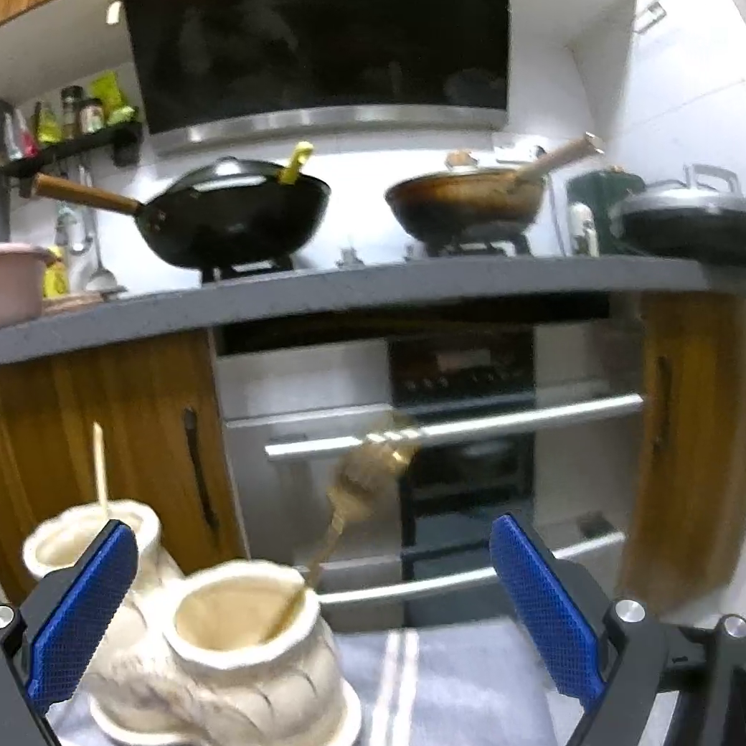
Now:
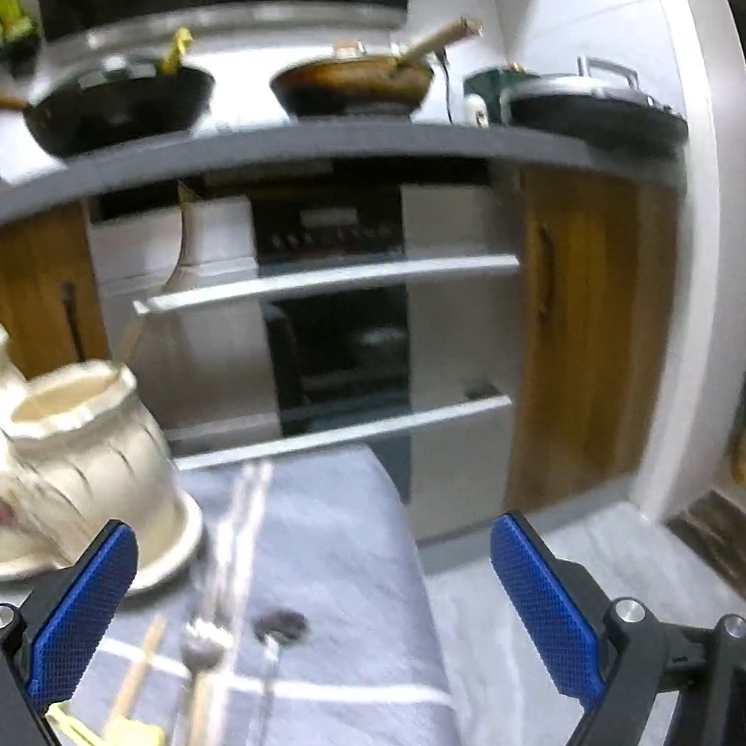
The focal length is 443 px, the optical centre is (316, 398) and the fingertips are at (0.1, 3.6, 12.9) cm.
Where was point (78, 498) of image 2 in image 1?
[259, 716]
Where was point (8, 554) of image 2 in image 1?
[146, 724]
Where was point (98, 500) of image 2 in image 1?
[279, 718]
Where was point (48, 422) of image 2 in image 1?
[234, 654]
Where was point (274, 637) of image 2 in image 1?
out of view
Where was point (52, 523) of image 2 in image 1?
[220, 728]
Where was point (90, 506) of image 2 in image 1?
[270, 723]
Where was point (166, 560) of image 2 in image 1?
out of view
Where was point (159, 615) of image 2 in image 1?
out of view
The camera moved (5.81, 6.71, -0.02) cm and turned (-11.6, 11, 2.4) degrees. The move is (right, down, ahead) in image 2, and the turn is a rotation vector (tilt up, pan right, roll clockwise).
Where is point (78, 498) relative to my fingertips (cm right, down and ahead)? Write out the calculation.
Same point in image 1: (259, 716)
Lens distortion: too large to triangulate
Depth ≈ 18.3 cm
Right of the camera ≈ -11.2 cm
Down from the camera ≈ 4.7 cm
From the fingertips = (right, down, depth) - fingertips = (-11.2, 4.7, 18.3) - (0.1, 3.6, 12.9) = (-11.3, 1.1, 5.4) cm
Between the fingers? no
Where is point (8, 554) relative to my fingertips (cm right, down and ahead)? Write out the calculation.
Same point in image 1: (146, 724)
Lens distortion: too large to triangulate
Depth ≈ 21.6 cm
Right of the camera ≈ -19.4 cm
Down from the camera ≈ 9.8 cm
From the fingertips = (right, down, depth) - fingertips = (-19.4, 9.8, 21.6) - (0.1, 3.6, 12.9) = (-19.5, 6.2, 8.7) cm
Between the fingers? no
